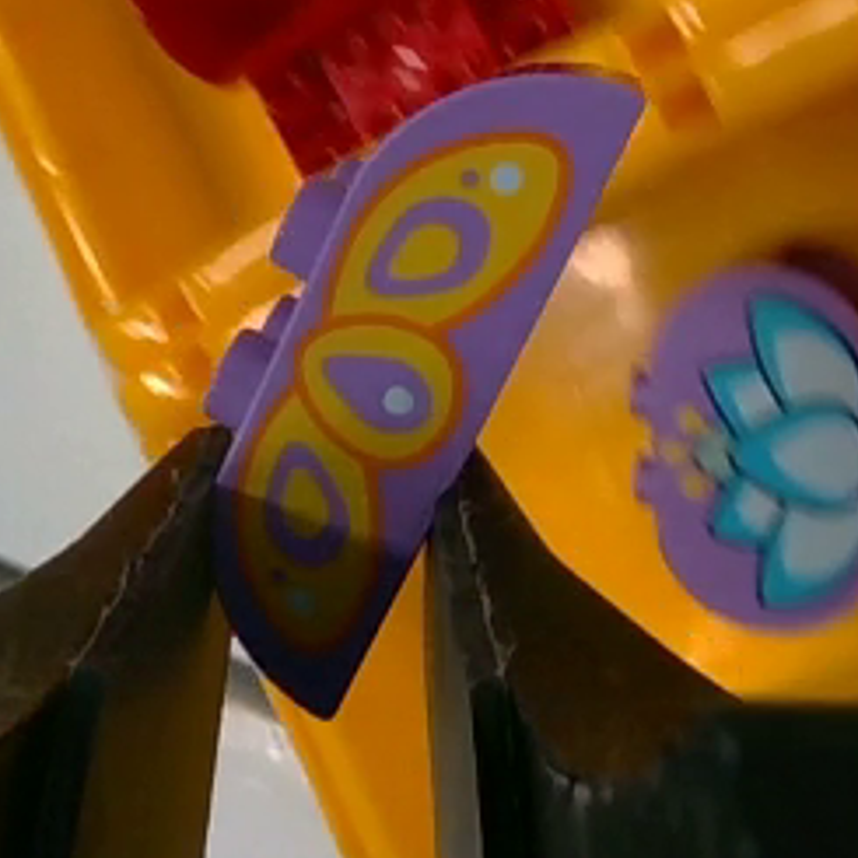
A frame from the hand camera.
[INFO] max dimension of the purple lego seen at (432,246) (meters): 0.057
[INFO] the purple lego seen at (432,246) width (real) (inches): 0.8
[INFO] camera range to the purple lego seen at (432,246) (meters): 0.118
